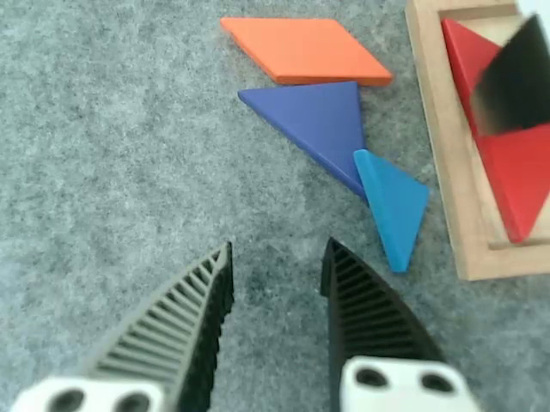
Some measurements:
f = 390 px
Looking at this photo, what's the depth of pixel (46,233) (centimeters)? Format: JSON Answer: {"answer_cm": 14.9}
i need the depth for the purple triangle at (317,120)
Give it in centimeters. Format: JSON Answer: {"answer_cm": 15.0}
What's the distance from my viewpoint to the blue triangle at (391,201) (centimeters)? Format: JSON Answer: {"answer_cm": 14.1}
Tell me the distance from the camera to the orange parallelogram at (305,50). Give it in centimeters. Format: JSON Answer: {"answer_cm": 15.8}
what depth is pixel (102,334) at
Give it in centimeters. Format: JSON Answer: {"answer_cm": 14.1}
